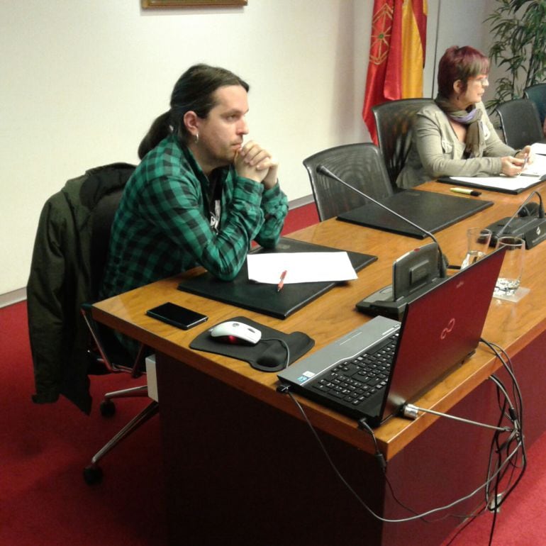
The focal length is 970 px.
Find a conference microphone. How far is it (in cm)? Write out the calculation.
Pixel: (404, 266)
Edges: (322, 164), (415, 298)
Size in the image = √((415 - 322)² + (298 - 164)²) = 163 px
Real size ≈ 38.7 cm
Distance = focal length · real size / size in the image = 970 · 38.7 / 163 = 230.3 cm
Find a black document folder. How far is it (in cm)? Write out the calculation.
Pixel: (269, 292)
Edges: (179, 289), (376, 258)
Size in the image = √((376 - 179)² + (289 - 258)²) = 199 px
Real size ≈ 49.8 cm
Distance = focal length · real size / size in the image = 970 · 49.8 / 199 = 242.7 cm
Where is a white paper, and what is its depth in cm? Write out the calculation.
Pixel: (299, 266)
Edges: (248, 266), (353, 268)
Size in the image = √((353 - 248)² + (268 - 266)²) = 105 px
Real size ≈ 27.7 cm
Distance = focal length · real size / size in the image = 970 · 27.7 / 105 = 255.9 cm
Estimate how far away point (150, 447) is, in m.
3.002
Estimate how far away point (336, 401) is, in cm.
195.3
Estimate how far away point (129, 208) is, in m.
2.576
